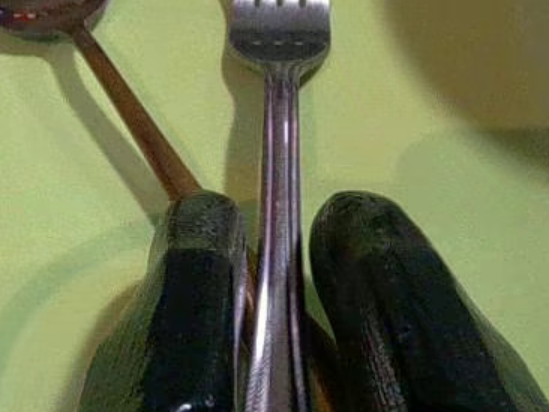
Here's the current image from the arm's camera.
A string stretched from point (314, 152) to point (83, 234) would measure 0.048 meters.
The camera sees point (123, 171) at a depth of 0.123 meters.
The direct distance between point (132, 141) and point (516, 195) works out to 0.078 meters.
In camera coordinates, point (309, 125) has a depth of 0.127 meters.
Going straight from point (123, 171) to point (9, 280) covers 0.031 meters.
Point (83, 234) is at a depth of 0.115 meters.
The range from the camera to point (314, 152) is 0.124 meters.
